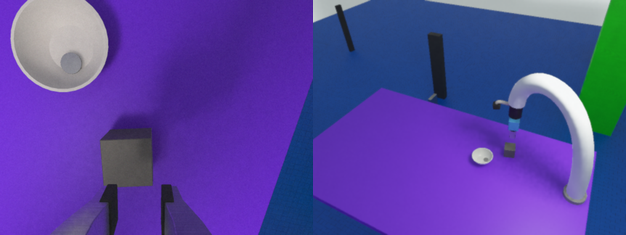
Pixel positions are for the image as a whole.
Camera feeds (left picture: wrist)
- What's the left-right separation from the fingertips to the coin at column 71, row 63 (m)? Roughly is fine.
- Compared with the fingertips, the coin at column 71, row 63 sits off to the side by 0.08 m to the left.
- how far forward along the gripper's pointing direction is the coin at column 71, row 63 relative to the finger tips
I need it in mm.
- In the pointing direction, the distance still to close between the jaws and the coin at column 71, row 63 is 101 mm.
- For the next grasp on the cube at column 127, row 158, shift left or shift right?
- To line up with the cube at column 127, row 158, the gripper must shift left.
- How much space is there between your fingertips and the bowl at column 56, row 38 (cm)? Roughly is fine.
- Right now, the bowl at column 56, row 38 is 19 cm from the gripper tips.
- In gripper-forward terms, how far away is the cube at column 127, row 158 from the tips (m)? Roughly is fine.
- In the pointing direction, the distance still to close between the jaws and the cube at column 127, row 158 is 0.06 m.
